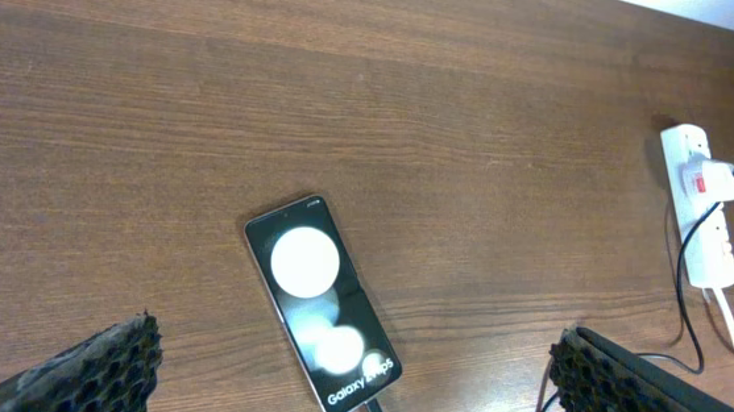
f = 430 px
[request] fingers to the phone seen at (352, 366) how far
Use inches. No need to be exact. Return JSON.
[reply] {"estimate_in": 10}
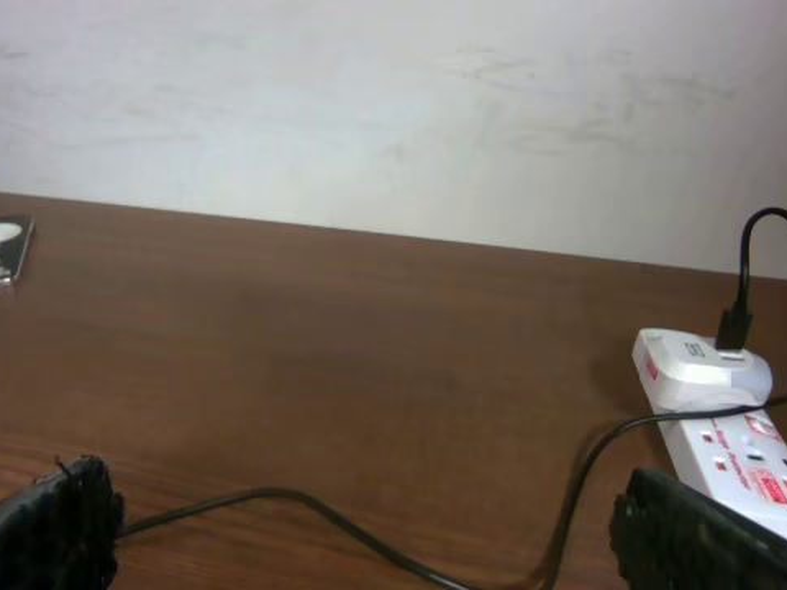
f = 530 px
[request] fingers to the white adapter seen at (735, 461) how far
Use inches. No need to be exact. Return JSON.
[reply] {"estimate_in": 12}
